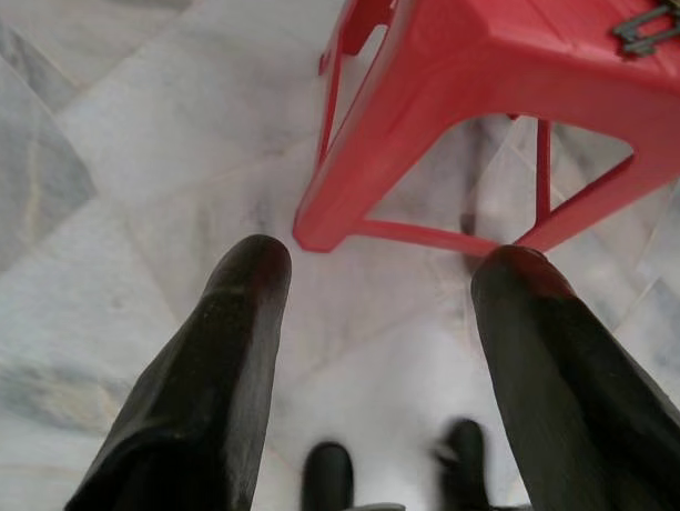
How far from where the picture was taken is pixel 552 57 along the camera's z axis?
0.25 meters

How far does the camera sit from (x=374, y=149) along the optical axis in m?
0.38

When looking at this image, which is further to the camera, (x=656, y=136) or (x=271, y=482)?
(x=271, y=482)

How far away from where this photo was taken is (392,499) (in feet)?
2.01

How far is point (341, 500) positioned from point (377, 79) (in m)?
0.51

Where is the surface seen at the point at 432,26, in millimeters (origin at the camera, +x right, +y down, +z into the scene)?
(54, -135, 261)

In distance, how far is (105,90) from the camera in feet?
2.19

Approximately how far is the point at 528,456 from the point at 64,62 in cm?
80.2

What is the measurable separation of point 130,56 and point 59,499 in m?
0.61

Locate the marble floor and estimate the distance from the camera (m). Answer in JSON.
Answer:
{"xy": [124, 152], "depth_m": 0.653}

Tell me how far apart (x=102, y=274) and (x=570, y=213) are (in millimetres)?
585

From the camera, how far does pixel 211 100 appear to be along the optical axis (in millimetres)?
691

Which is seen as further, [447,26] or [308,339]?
[308,339]

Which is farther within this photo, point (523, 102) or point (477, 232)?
point (477, 232)

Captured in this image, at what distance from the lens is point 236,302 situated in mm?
71

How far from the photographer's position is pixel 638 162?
35.2 cm

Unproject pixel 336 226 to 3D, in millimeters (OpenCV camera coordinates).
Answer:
(-4, -36, 540)

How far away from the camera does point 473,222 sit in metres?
0.72
